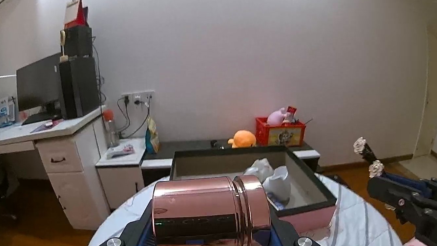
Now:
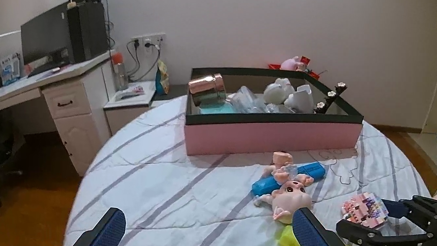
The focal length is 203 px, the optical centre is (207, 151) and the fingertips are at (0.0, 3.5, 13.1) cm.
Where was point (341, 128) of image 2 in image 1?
[313, 214]
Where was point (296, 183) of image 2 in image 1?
out of view
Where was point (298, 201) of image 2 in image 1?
out of view
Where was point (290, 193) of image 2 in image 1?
out of view
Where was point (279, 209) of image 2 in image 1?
out of view
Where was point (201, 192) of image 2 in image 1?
out of view
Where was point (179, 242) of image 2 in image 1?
out of view
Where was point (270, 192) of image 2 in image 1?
out of view
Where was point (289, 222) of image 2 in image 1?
out of view
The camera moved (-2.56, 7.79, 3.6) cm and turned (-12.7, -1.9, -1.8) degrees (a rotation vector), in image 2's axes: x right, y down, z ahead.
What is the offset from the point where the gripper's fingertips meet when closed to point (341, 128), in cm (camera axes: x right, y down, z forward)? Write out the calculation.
Same point in image 1: (313, 214)
Lens distortion: too large to triangulate
Depth by eye ≈ 25.7 cm
Right of the camera ≈ 20.3 cm
Down from the camera ≈ -3.4 cm
Offset = (right, down, depth) − fingertips = (20.3, -3.4, 25.7) − (0.0, 3.5, 13.1) = (20.3, -6.9, 12.6) cm
Would the fingertips close on that exact spot? no
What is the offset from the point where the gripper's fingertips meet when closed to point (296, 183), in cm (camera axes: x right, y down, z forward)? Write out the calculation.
Same point in image 1: out of view, so can't triangulate
Depth by eye ≈ 18.5 cm
Right of the camera ≈ 8.8 cm
Down from the camera ≈ 3.2 cm
Offset = (right, down, depth) − fingertips = (8.8, 3.2, 18.5) − (0.0, 3.5, 13.1) = (8.8, -0.3, 5.4) cm
Would the fingertips close on that exact spot? no
